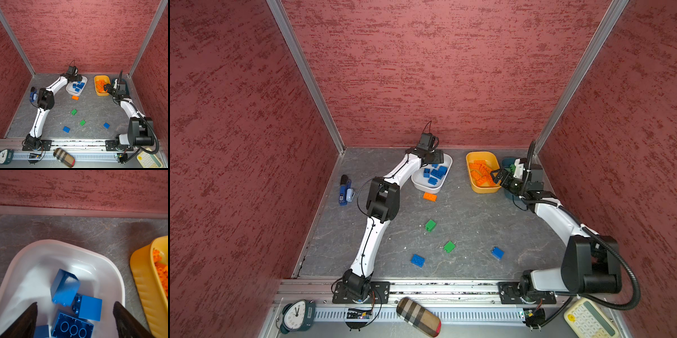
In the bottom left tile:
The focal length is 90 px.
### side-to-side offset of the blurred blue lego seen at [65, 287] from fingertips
Around 1.3 cm left.

